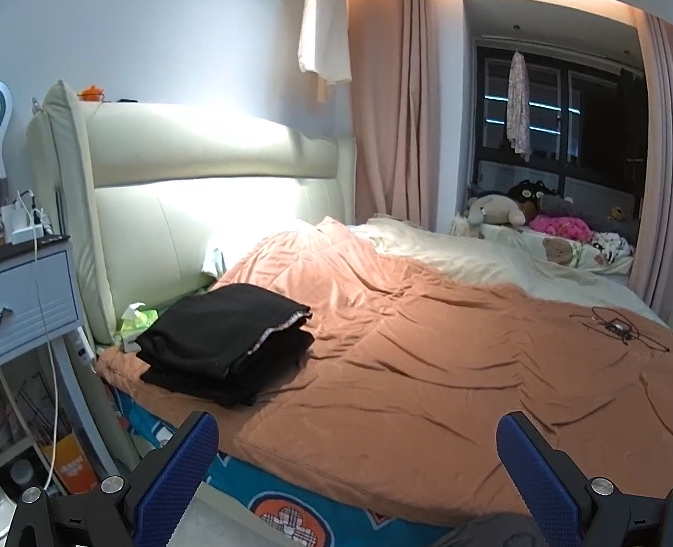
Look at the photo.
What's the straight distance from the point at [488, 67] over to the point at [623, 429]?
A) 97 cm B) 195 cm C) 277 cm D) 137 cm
C)
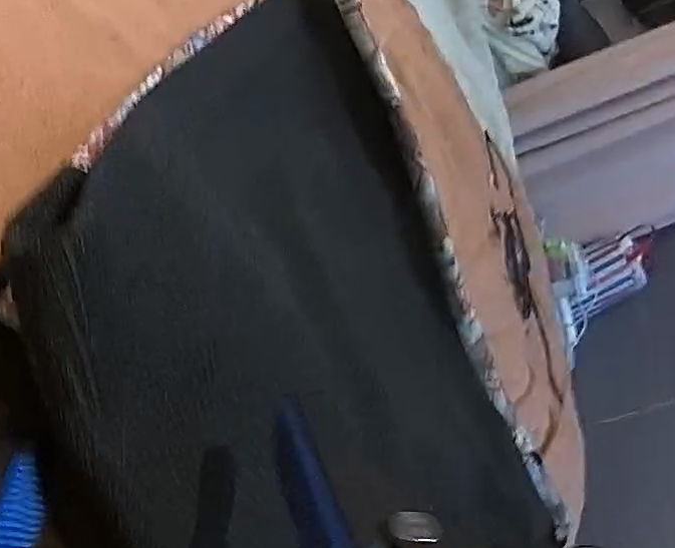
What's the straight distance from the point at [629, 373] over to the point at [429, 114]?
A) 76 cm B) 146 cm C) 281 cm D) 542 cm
B)
